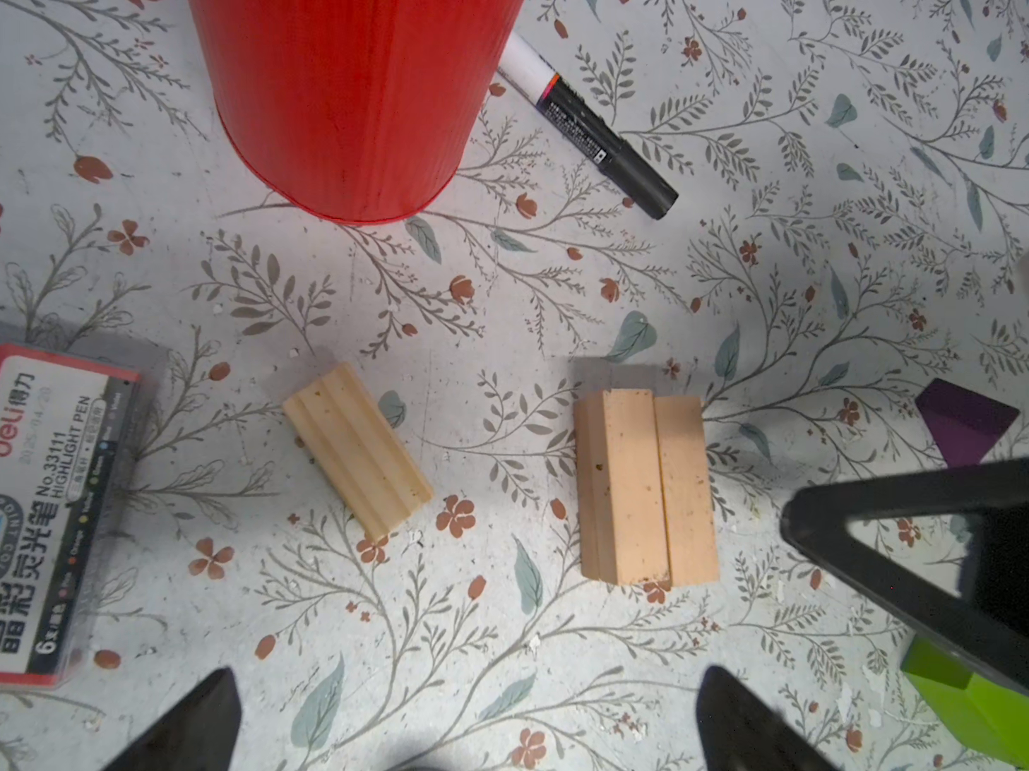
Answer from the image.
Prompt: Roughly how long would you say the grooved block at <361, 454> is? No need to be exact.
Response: Estimated 6 cm.

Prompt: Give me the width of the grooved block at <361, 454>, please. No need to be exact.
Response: Somewhere near 3 cm.

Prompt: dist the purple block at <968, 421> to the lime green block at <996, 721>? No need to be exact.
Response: About 15 cm.

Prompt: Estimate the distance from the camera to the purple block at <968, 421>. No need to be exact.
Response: Depth: 28 cm.

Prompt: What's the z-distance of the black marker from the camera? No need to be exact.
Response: The camera is 22 cm from the black marker.

